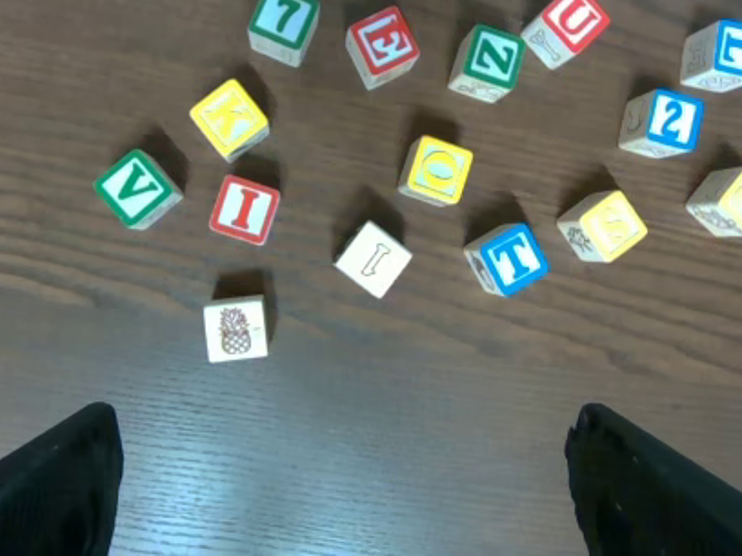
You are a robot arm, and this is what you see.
If the picture were mirrored top-to-bottom, would the block at (601, 226) then sit nearer the bottom edge than the cube at (726, 48)?

No

Which would be the incorrect pick if the instruction was 'take the one on the left in this view', the block at (601, 226) or the cube at (726, 48)?

The cube

If the cube at (726, 48) were nudged away from the picture's centre line, which way would it travel, left or right?

Right

